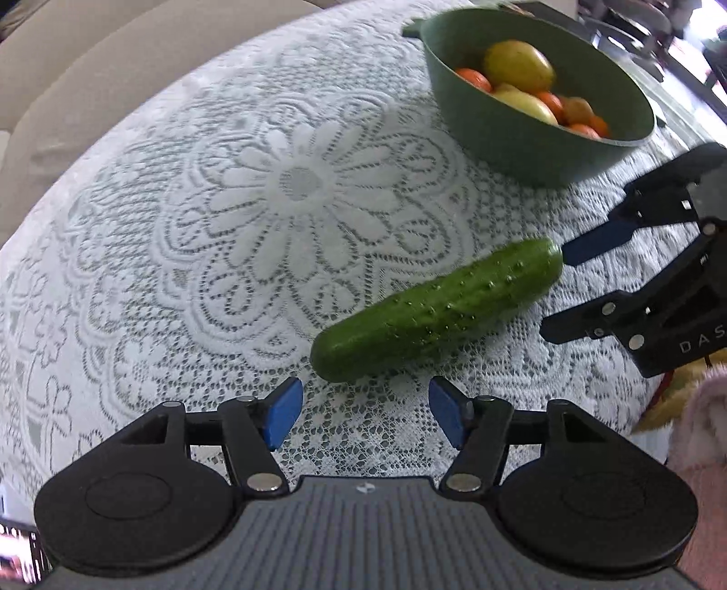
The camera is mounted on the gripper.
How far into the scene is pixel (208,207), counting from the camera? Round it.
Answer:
Approximately 24 centimetres.
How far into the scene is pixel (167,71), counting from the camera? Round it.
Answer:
Approximately 34 centimetres.
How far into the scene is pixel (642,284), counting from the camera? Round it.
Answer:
Approximately 20 centimetres.
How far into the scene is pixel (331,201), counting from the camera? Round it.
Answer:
Approximately 23 centimetres.
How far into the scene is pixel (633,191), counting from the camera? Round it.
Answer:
Approximately 15 centimetres.
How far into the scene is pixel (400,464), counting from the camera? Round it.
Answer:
Approximately 17 centimetres.
